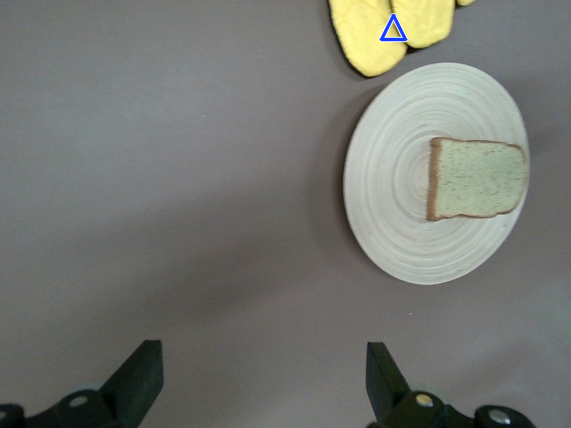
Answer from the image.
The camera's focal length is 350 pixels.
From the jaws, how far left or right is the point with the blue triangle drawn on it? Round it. 14cm right.
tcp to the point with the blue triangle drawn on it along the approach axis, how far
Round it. 29cm.
